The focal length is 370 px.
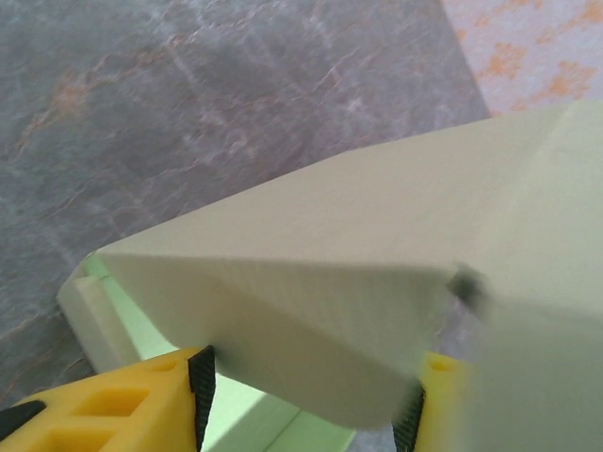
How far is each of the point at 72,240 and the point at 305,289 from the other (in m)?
0.112

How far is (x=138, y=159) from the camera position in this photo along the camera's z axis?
16.3cm

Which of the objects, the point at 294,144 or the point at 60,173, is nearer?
the point at 60,173

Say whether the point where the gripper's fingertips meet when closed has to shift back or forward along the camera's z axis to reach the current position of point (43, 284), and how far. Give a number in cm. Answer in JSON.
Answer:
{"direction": "forward", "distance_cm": 3.4}

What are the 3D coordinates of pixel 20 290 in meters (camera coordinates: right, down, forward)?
(-0.093, 0.021, 0.123)

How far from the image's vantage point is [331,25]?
0.308 meters

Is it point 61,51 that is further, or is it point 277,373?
point 61,51

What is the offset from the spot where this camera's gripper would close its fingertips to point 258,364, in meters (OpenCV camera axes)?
(-0.010, -0.002, -0.006)

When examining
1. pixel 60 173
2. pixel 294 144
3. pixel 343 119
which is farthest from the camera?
pixel 343 119

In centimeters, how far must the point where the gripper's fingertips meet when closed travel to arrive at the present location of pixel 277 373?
1.1

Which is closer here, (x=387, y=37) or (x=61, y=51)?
(x=61, y=51)

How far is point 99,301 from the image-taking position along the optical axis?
123 mm

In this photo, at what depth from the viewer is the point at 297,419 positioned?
0.609ft

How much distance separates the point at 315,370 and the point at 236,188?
0.441 feet

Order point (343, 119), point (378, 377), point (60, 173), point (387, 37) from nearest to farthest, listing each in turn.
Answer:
point (378, 377), point (60, 173), point (343, 119), point (387, 37)

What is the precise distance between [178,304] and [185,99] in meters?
0.129

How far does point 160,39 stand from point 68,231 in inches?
4.40

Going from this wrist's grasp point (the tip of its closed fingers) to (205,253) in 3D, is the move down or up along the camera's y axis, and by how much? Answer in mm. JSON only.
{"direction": "up", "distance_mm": 29}

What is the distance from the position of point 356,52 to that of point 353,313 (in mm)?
315

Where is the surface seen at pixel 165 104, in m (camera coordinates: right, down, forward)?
(-0.064, -0.060, 0.180)

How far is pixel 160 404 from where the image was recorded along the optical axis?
0.063 m

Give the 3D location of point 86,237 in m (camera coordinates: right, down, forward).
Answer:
(-0.080, 0.004, 0.141)

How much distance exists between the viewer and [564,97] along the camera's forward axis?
0.522 m

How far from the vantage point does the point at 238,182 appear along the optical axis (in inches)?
7.77

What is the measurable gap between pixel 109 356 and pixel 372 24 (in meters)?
0.369

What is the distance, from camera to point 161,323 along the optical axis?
111 mm

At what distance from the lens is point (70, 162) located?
0.144m
